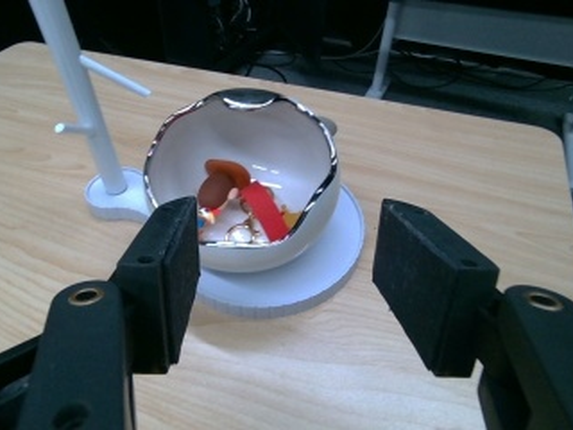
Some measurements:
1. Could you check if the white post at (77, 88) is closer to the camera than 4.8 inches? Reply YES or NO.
NO
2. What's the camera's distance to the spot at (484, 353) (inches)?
The spot at (484, 353) lies at roughly 2.9 inches from the camera.
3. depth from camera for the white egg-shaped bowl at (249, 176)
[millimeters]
In camera coordinates, the white egg-shaped bowl at (249, 176) has a depth of 312 millimeters.
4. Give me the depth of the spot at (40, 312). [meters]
Measured from the camera, the spot at (40, 312) is 0.279 meters away.
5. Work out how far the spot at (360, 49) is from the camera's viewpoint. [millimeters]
Along the camera's viewing axis, the spot at (360, 49) is 1899 millimeters out.
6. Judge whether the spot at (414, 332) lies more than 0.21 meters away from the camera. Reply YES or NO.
NO
